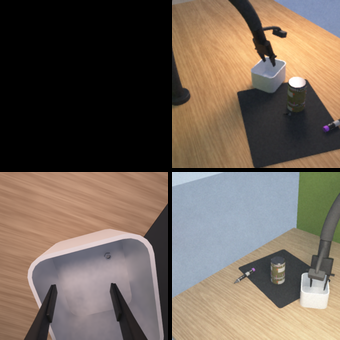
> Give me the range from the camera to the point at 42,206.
6.7 in
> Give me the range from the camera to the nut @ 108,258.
7.1 in
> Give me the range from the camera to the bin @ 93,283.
7.7 in
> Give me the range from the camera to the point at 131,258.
6.2 in
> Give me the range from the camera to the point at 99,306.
8.1 in
